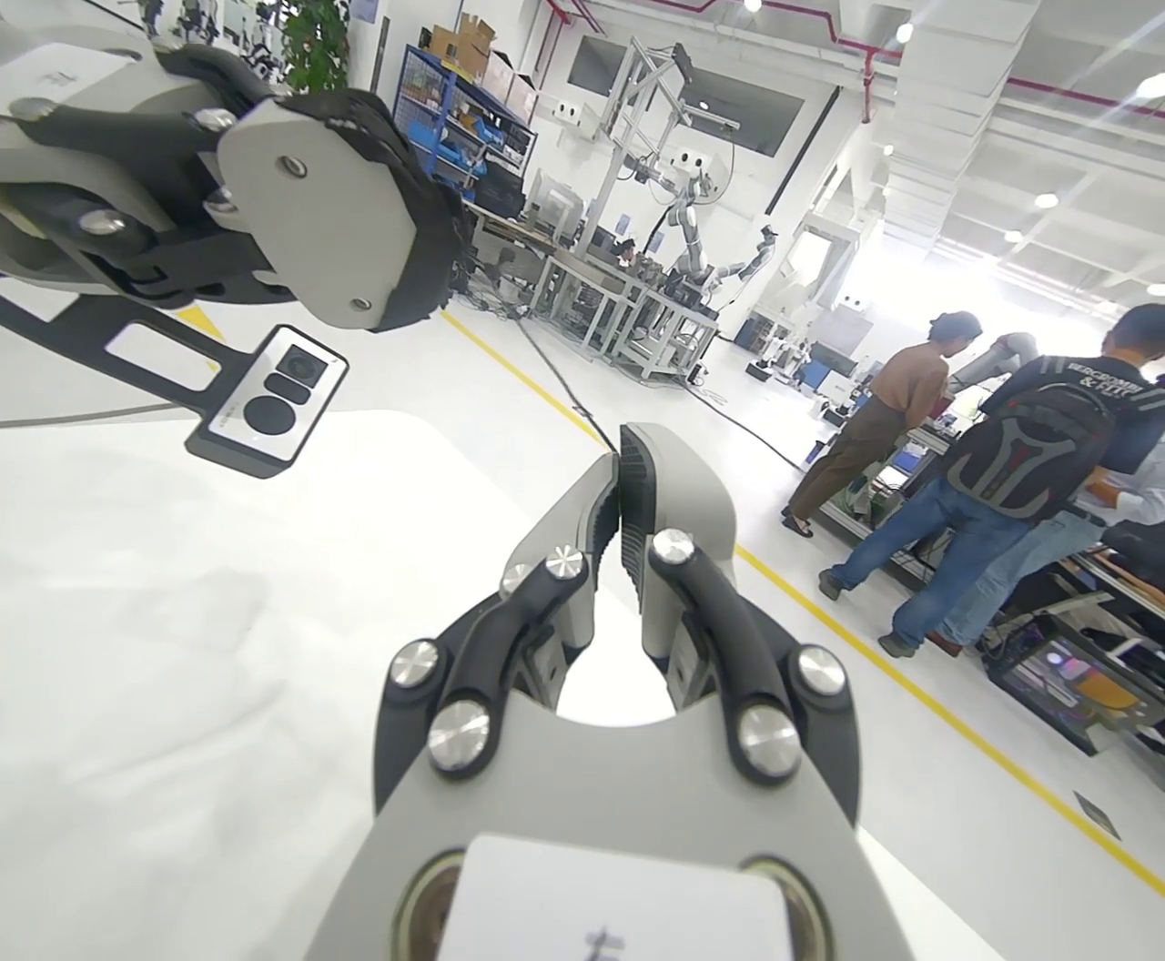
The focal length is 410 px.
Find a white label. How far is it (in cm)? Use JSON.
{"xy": [528, 899], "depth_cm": 4.2}
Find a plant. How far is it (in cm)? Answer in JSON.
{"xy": [313, 28], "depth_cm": 362.7}
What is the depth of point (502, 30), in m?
4.14
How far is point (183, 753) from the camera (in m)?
0.21
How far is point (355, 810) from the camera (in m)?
0.22
